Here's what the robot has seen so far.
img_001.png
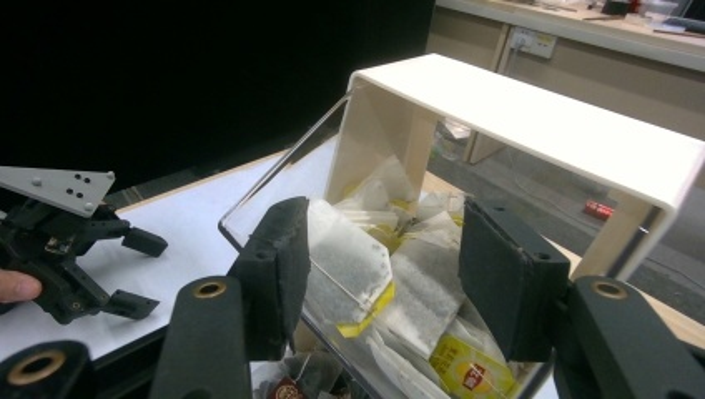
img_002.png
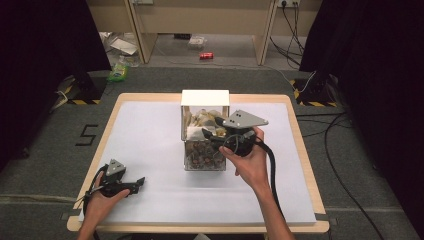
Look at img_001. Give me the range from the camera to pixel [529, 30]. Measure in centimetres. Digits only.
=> 140
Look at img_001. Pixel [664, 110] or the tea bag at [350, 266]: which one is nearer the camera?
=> tea bag at [350, 266]
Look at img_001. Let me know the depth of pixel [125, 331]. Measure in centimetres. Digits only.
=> 32
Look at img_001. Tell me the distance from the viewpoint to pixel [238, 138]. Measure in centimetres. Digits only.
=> 102
